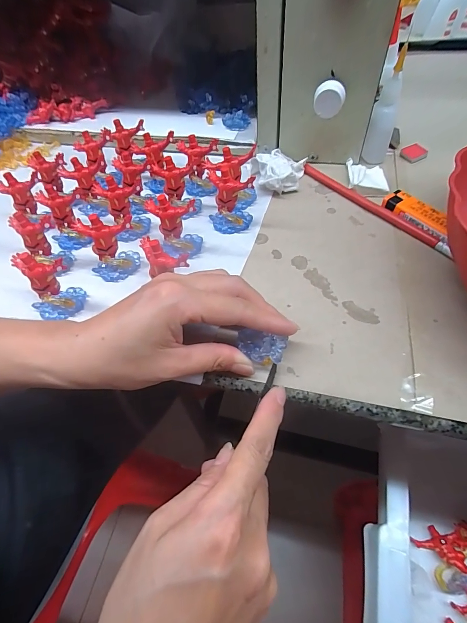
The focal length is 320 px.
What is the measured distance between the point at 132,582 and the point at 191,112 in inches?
17.08

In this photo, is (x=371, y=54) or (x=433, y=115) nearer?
(x=371, y=54)

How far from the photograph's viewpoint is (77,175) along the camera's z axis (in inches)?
11.41

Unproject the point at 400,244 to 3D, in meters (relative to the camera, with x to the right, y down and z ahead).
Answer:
(0.136, -0.055, 0.259)

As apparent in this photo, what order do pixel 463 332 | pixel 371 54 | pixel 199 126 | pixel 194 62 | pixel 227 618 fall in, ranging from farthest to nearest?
pixel 194 62
pixel 199 126
pixel 371 54
pixel 463 332
pixel 227 618

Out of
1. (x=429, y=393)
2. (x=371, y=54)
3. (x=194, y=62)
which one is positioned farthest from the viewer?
(x=194, y=62)

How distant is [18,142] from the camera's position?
40.5 centimetres

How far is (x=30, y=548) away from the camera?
0.844 feet

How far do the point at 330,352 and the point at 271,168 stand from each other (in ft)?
0.630

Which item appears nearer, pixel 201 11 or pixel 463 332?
pixel 463 332

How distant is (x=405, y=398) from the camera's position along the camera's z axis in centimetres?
18.5

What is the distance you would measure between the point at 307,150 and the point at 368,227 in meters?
0.113

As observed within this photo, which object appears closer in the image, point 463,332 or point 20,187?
point 463,332

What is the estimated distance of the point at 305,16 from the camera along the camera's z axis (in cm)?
24.6

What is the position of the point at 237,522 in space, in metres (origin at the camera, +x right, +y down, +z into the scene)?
(0.002, 0.090, 0.135)

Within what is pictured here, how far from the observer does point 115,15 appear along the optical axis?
1.358 ft

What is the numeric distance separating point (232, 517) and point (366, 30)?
13.26 inches

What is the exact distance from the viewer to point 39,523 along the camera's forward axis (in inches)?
10.64

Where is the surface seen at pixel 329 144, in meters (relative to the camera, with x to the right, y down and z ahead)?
(0.095, -0.166, 0.316)

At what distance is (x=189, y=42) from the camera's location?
0.459 m

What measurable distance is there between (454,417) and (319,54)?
29.1 centimetres

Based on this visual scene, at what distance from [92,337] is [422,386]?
190 millimetres

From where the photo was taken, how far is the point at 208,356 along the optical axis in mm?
186
